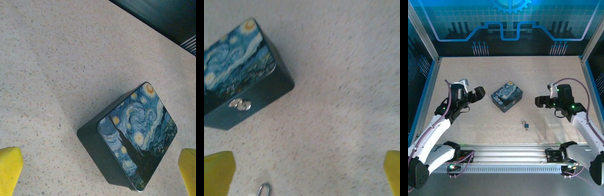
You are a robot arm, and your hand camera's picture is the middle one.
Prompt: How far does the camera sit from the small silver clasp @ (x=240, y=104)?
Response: The distance between the camera and the small silver clasp @ (x=240, y=104) comes out to 251 mm.

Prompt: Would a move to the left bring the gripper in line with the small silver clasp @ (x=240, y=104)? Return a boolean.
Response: true

